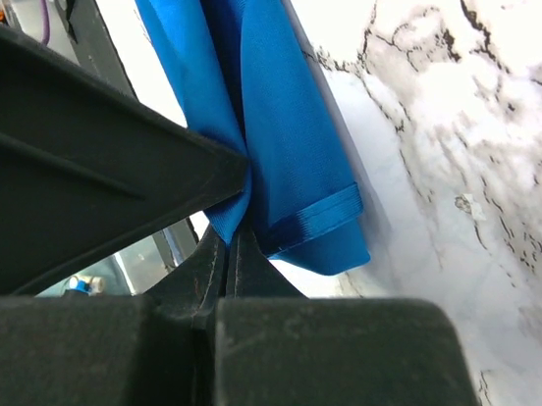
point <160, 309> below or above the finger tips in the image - below
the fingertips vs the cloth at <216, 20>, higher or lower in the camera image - lower
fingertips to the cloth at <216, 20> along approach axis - 0.048 m
